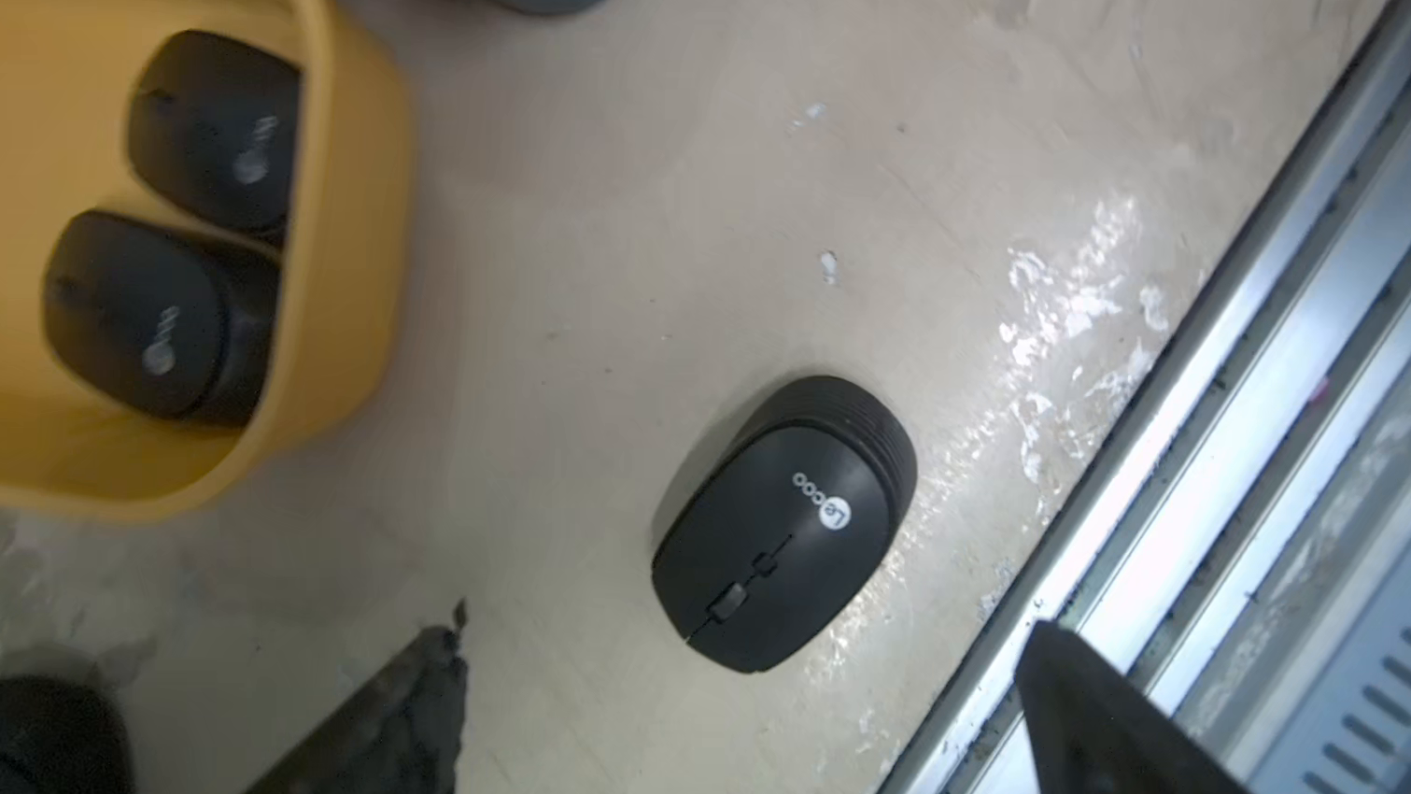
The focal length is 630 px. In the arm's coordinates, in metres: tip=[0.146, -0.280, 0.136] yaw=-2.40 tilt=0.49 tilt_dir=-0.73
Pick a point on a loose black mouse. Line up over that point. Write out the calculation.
Loose black mouse: at (786, 530)
Going straight down, the gripper lands at: (777, 486)
Error right in the picture: about 0.003 m
Error up in the picture: about -0.013 m
Picture right, in the arm's axes = (cos(yaw), sin(yaw)) = (cos(-2.40), sin(-2.40)) = (-0.737, -0.675)
Picture up, in the arm's axes = (-sin(yaw), cos(yaw)) = (0.675, -0.737)
Move = error right * picture right + error up * picture up = 0.003 * (-0.737, -0.675) + (-0.013) * (0.675, -0.737) = (-0.011, 0.008) m
Target = tip + move = (0.146, -0.280) + (-0.011, 0.008) = (0.135, -0.272) m
Distance to move = sqrt((-0.011)^2 + 0.008^2) = 0.014 m
Lined up to begin with (within 0.02 m)? 0.014 < 0.02, so yes
